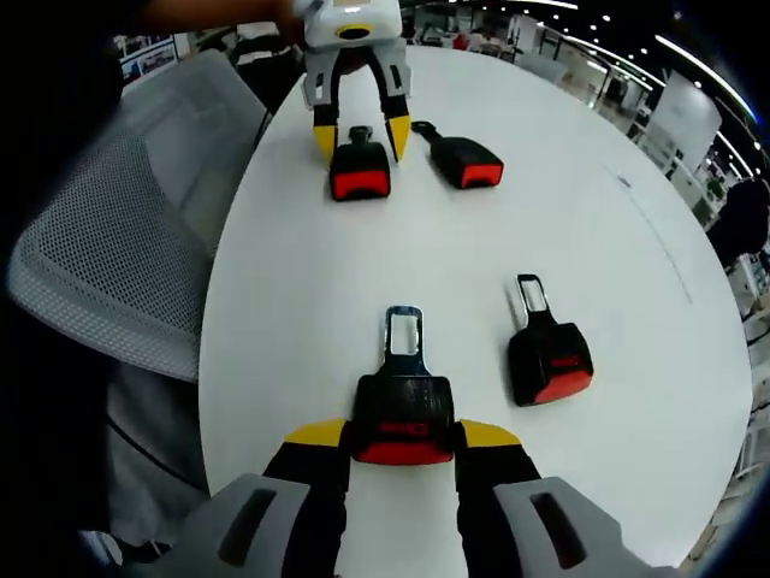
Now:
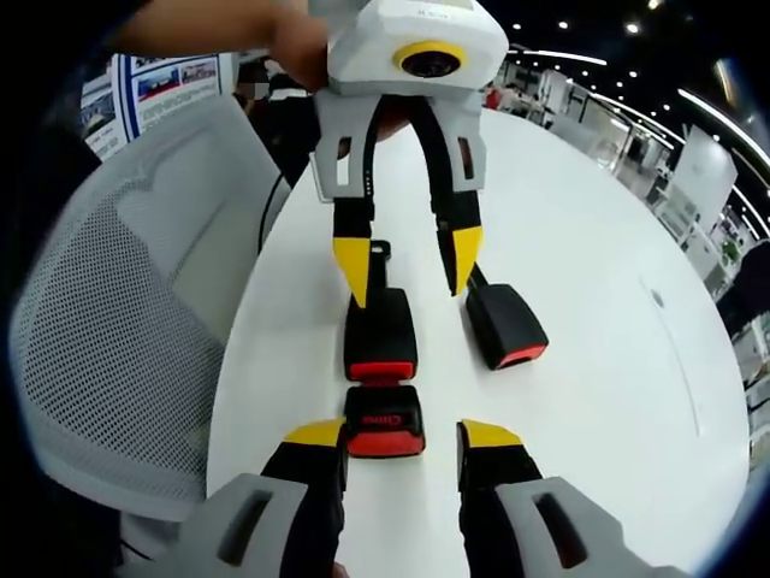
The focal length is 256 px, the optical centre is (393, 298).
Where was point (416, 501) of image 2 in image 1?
[408, 289]
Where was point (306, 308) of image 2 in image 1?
[297, 173]
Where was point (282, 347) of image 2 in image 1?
[279, 198]
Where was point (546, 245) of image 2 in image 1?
[504, 129]
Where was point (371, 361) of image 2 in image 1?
[353, 173]
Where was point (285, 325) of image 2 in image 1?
[281, 185]
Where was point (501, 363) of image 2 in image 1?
[463, 178]
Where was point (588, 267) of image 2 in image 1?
[547, 146]
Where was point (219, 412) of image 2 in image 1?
[222, 258]
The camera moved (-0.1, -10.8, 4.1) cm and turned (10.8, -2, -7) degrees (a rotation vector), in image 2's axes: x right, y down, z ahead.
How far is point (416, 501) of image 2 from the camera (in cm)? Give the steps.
In image 1: (408, 289)
Lens distortion: too large to triangulate
Estimated depth ≈ 13.2 cm
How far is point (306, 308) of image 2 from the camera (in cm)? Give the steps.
In image 1: (297, 173)
Lens distortion: too large to triangulate
Estimated depth ≈ 22.3 cm
